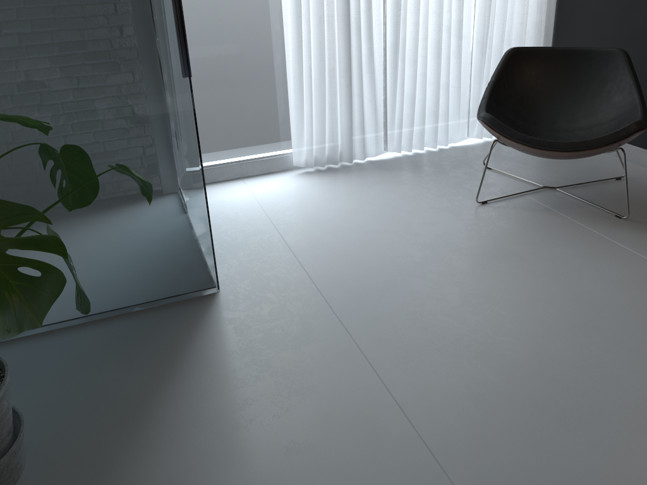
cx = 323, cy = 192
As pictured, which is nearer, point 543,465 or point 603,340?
point 543,465

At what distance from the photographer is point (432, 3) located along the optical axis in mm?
3337

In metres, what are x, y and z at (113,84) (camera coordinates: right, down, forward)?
(-0.67, -0.35, 1.79)

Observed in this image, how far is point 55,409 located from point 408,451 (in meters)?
1.02

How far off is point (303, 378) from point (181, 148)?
0.88 meters

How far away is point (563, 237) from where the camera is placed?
97.0 inches

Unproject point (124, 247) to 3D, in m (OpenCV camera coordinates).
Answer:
(-0.71, 0.19, 1.99)

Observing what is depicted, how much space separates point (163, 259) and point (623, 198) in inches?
88.2

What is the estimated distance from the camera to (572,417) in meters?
1.51

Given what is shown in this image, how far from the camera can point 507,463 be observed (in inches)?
54.5

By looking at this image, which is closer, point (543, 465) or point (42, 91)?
point (543, 465)

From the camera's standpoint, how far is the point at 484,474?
1.36 meters

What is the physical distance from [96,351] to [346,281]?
3.06 ft

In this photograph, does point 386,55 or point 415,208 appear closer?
point 415,208

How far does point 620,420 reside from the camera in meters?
1.49

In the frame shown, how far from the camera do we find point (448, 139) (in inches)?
145

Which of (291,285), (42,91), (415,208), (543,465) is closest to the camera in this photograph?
(543,465)

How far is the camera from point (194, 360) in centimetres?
181

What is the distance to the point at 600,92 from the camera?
2921mm

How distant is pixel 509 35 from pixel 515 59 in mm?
593

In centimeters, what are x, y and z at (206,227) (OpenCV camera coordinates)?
(-44, 13, 207)

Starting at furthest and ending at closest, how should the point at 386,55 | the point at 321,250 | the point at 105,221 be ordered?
the point at 386,55 → the point at 321,250 → the point at 105,221

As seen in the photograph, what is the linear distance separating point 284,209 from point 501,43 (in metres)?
1.81
